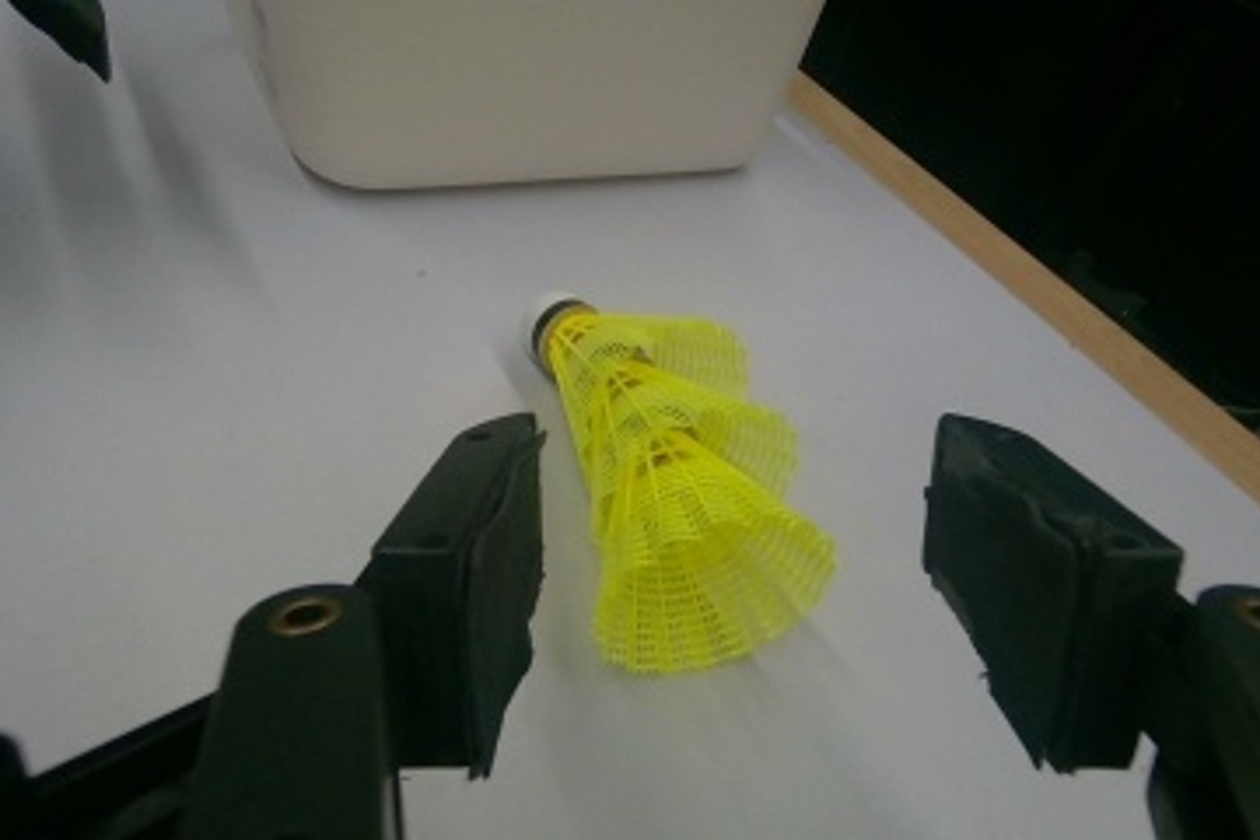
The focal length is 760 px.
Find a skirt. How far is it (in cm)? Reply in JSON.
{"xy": [691, 509], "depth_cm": 19.2}
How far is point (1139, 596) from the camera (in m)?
0.069
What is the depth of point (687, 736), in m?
0.197
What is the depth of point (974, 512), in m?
0.089
